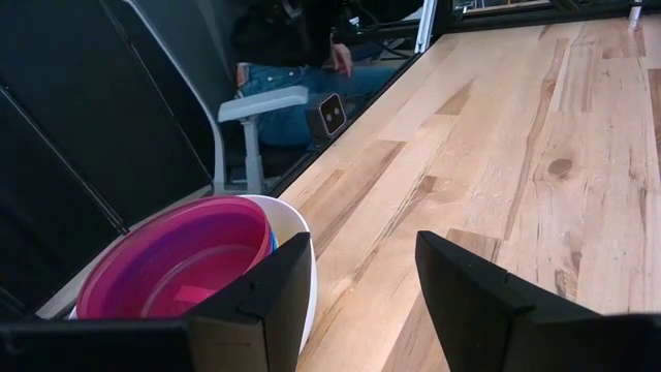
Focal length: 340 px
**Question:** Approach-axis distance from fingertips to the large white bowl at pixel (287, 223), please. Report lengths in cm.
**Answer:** Approximately 13.2 cm.

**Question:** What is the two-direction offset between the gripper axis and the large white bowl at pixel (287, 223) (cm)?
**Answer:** Left 4.8 cm; down 5.9 cm.

